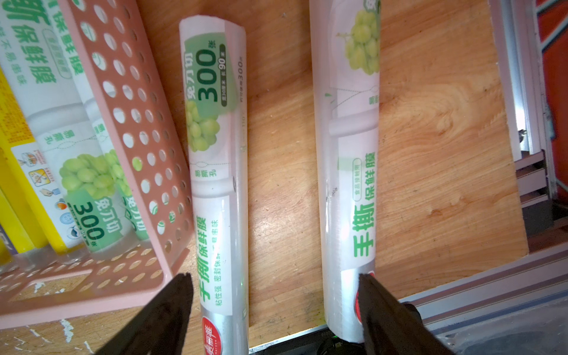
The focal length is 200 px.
From the tips of the fingers, how far is it to the pink basket at pixel (121,282)? -> It's 13.6cm.
